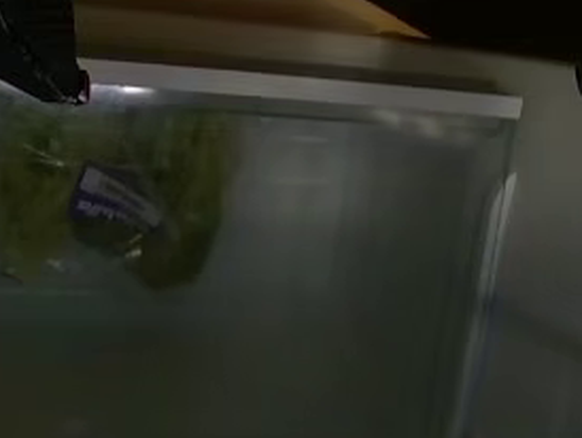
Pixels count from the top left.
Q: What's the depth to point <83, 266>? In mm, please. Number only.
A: 553
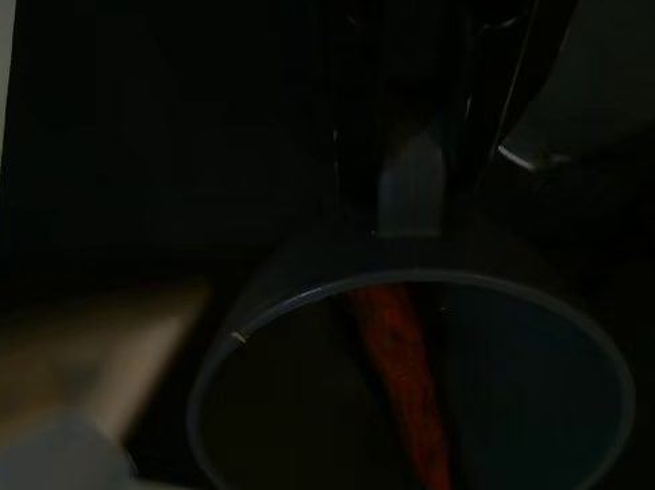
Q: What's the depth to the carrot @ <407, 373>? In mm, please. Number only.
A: 139
